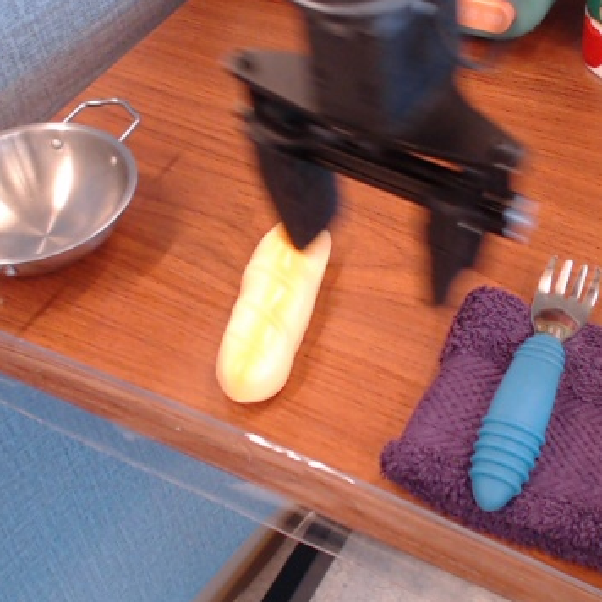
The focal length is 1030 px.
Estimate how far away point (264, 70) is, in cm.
31.7
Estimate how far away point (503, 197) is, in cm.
29.3
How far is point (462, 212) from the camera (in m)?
0.291
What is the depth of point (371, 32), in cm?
26.7
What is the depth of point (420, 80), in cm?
29.2
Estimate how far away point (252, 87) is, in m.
0.324
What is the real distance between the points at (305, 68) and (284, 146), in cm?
2.5
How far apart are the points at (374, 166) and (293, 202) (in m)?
0.036
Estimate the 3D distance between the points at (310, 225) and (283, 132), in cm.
4.0
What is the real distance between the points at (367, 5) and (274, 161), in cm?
8.0
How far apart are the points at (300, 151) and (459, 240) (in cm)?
6.4
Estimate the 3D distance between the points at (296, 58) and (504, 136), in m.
0.075
